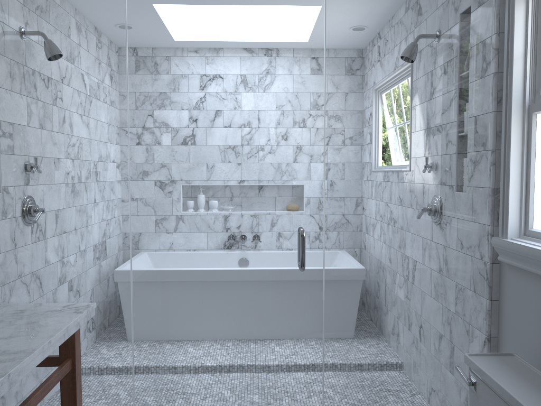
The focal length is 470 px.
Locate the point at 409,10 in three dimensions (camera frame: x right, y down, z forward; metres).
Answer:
(1.86, -2.56, 6.25)

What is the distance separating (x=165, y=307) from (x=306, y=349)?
1549 mm

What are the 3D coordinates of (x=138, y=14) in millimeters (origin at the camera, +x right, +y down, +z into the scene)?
(-1778, -2530, 6293)

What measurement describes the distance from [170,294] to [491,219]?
374 cm

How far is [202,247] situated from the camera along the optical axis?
5904 mm

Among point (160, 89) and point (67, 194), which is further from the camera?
point (160, 89)

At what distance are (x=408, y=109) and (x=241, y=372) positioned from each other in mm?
3861

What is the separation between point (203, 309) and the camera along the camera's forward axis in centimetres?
496

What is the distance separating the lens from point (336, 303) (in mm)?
5156

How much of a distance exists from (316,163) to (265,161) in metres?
0.71

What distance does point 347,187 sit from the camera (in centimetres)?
639

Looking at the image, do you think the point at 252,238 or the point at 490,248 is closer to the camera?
the point at 490,248

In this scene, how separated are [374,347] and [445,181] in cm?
193

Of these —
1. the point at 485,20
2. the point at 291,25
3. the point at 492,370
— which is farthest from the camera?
the point at 291,25

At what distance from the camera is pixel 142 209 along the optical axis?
611cm

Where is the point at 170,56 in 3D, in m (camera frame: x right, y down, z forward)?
(-1.47, -2.15, 6.86)

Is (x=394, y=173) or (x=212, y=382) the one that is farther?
(x=394, y=173)

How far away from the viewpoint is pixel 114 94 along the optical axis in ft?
21.5

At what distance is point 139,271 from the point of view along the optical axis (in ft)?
16.8

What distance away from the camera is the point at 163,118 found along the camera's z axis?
21.5ft

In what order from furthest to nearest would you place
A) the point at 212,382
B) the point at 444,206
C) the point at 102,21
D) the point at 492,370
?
the point at 102,21 → the point at 444,206 → the point at 212,382 → the point at 492,370

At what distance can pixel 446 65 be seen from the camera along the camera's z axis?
5572mm

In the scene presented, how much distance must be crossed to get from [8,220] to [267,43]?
4.22 m
